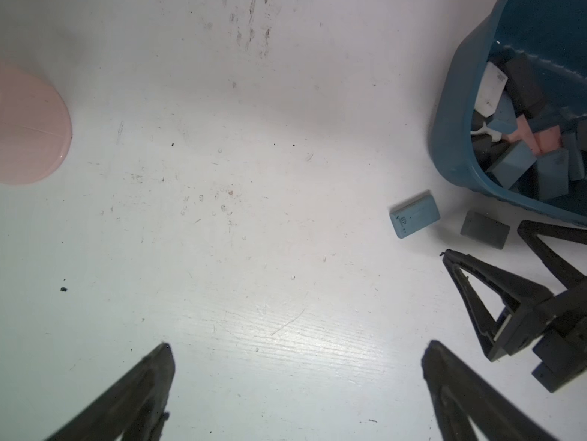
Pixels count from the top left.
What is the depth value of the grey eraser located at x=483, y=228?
259 mm
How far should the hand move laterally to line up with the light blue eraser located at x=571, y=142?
right: 268 mm
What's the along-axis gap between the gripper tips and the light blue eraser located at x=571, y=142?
190 mm
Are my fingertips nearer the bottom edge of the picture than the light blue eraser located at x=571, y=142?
yes
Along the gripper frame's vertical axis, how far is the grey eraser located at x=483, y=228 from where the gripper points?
down: 43 mm
